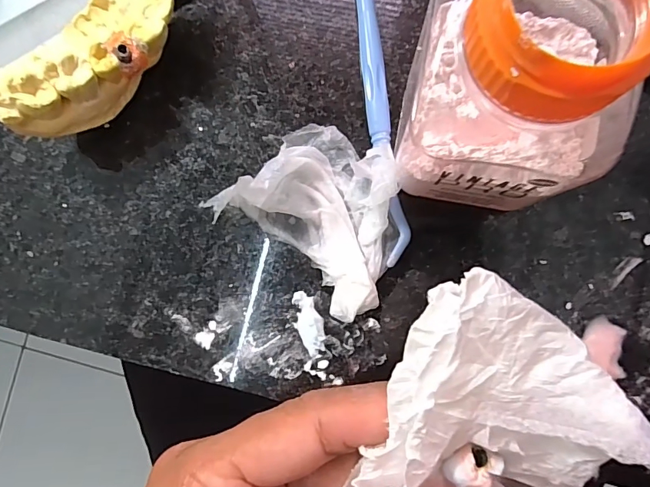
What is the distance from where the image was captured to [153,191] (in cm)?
13.4

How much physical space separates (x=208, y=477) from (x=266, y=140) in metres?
0.09

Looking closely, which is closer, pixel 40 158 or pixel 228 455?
pixel 228 455

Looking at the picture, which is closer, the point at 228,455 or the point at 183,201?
the point at 228,455

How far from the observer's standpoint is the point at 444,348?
3.34 inches

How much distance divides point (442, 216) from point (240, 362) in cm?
7.5

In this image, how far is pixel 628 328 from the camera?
0.12m

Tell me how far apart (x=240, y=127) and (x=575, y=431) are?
116mm

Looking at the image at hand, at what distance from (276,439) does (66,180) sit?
10.3 cm

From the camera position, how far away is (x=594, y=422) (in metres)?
0.09

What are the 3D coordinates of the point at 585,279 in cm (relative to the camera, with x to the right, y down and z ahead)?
(7.6, 1.0, 12.5)

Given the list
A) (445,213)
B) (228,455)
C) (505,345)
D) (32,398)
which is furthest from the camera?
(32,398)

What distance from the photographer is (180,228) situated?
133 millimetres

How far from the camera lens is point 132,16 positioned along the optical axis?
0.12 meters

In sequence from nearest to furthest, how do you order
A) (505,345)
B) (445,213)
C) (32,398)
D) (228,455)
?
(505,345), (228,455), (445,213), (32,398)

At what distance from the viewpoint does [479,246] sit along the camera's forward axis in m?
0.13

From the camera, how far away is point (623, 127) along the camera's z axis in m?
0.09

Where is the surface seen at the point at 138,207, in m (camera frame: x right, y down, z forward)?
(-0.058, -0.011, 0.134)

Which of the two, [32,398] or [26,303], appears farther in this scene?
[32,398]

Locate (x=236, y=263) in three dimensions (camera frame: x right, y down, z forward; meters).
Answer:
(-0.027, 0.006, 0.132)

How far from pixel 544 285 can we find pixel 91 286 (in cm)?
13.7

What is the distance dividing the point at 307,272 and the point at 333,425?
4.5 cm

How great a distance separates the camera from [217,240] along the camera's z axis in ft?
0.43
